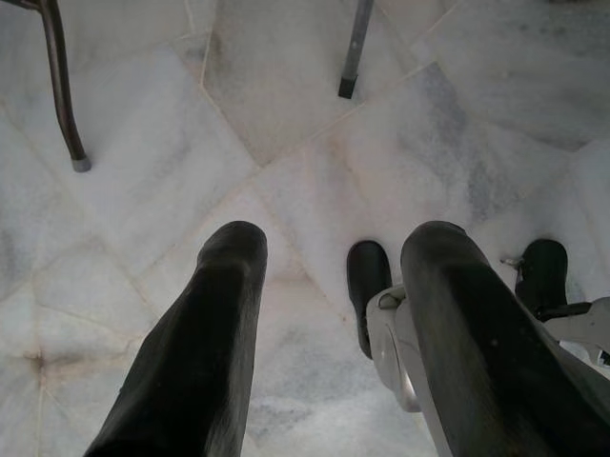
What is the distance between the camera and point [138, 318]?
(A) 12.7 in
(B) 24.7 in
(B) 24.7 in

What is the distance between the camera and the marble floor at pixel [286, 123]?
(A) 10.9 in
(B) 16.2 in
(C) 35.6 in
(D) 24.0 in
(D) 24.0 in

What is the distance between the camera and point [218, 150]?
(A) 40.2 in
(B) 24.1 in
(B) 24.1 in

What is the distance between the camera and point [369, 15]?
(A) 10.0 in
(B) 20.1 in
(B) 20.1 in

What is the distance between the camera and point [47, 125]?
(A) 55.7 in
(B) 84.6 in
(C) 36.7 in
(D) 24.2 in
(D) 24.2 in

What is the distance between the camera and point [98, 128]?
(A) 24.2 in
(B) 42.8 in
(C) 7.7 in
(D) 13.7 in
(A) 24.2 in

